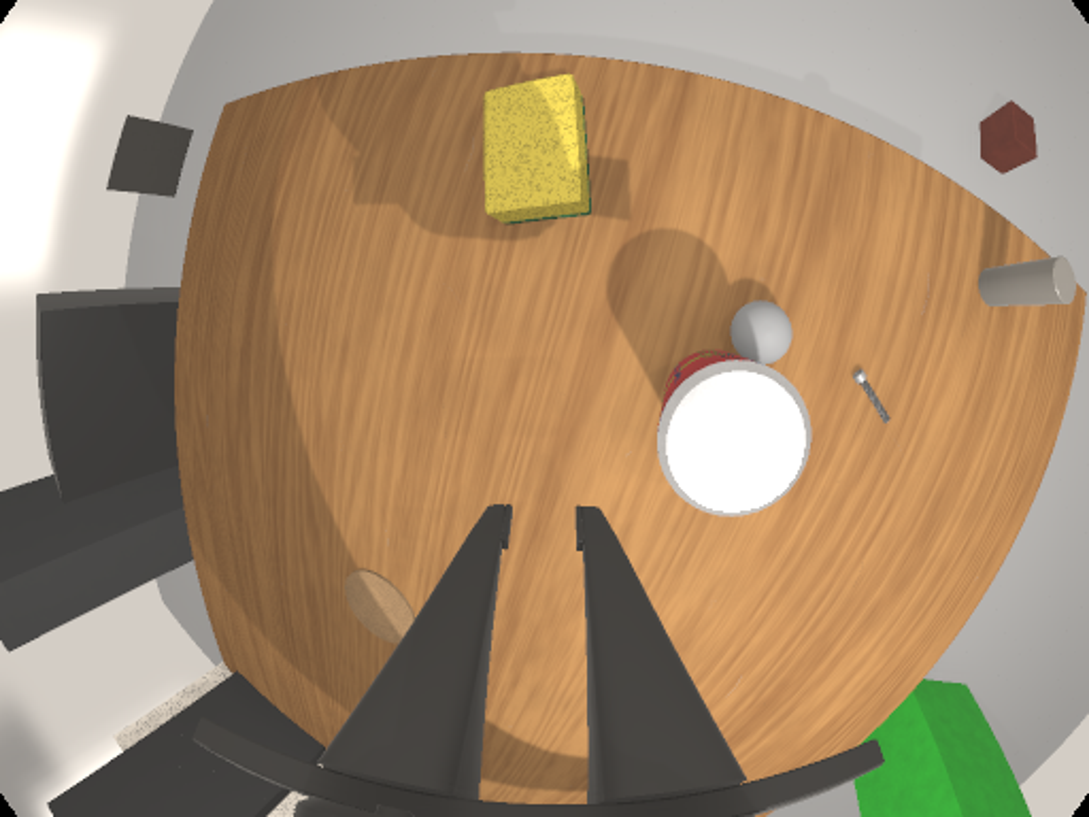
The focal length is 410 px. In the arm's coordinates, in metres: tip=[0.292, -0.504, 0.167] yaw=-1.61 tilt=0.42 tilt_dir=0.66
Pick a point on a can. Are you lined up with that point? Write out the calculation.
Can: pixel (730, 432)
Where the gripper would land: (623, 404)
Error right in the picture ≈ 0.058 m
Error up in the picture ≈ 0.013 m (measured in the arm's xy plane; from this camera angle, the point appears below the landing spot)
Picture right, in the arm's axes = (cos(yaw), sin(yaw)) = (cos(-1.61), sin(-1.61)) = (-0.039, -0.999)
Picture up, in the arm's axes = (-sin(yaw), cos(yaw)) = (0.999, -0.039)
Move = error right × picture right + error up × picture up = 0.058 × (-0.039, -0.999) + 0.013 × (0.999, -0.039) = (0.011, -0.058) m
New position = tip + move = (0.292, -0.504) + (0.011, -0.058) = (0.303, -0.562) m
Length of the move = √(0.011² + (-0.058)²) = 0.059 m
Lined up (within 0.02 m)? 0.059 ≥ 0.02, so no
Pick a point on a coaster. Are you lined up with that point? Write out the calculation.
Coaster: pixel (379, 605)
Where the gripper would land: (623, 404)
Error right in the picture ≈ -0.246 m
Error up in the picture ≈ -0.240 m
Picture right, in the arm's axes = (cos(yaw), sin(yaw)) = (cos(-1.61), sin(-1.61)) = (-0.039, -0.999)
Picture up, in the arm's axes = (-sin(yaw), cos(yaw)) = (0.999, -0.039)
Move = error right × picture right + error up × picture up = -0.246 × (-0.039, -0.999) + (-0.240) × (0.999, -0.039) = (-0.230, 0.255) m
New position = tip + move = (0.292, -0.504) + (-0.230, 0.255) = (0.062, -0.249) m
Length of the move = √((-0.230)² + 0.255²) = 0.343 m
Lined up (within 0.02 m)? 0.343 ≥ 0.02, so no
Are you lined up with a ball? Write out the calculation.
Ball: pixel (762, 332)
Where the gripper would land: (623, 404)
Error right in the picture ≈ 0.086 m
Error up in the picture ≈ 0.054 m
Picture right, in the arm's axes = (cos(yaw), sin(yaw)) = (cos(-1.61), sin(-1.61)) = (-0.039, -0.999)
Picture up, in the arm's axes = (-sin(yaw), cos(yaw)) = (0.999, -0.039)
Move = error right × picture right + error up × picture up = 0.086 × (-0.039, -0.999) + 0.054 × (0.999, -0.039) = (0.051, -0.088) m
New position = tip + move = (0.292, -0.504) + (0.051, -0.088) = (0.343, -0.592) m
Length of the move = √(0.051² + (-0.088)²) = 0.102 m
Lined up (within 0.02 m)? 0.102 ≥ 0.02, so no
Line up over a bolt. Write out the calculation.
Bolt: pixel (870, 394)
Where the gripper would land: (623, 404)
Error right in the picture ≈ 0.178 m
Error up in the picture ≈ 0.020 m
Picture right, in the arm's axes = (cos(yaw), sin(yaw)) = (cos(-1.61), sin(-1.61)) = (-0.039, -0.999)
Picture up, in the arm's axes = (-sin(yaw), cos(yaw)) = (0.999, -0.039)
Move = error right × picture right + error up × picture up = 0.178 × (-0.039, -0.999) + 0.020 × (0.999, -0.039) = (0.013, -0.179) m
New position = tip + move = (0.292, -0.504) + (0.013, -0.179) = (0.305, -0.683) m
Length of the move = √(0.013² + (-0.179)²) = 0.179 m
Lined up before the move (within 0.02 m)? 0.179 ≥ 0.02, so no
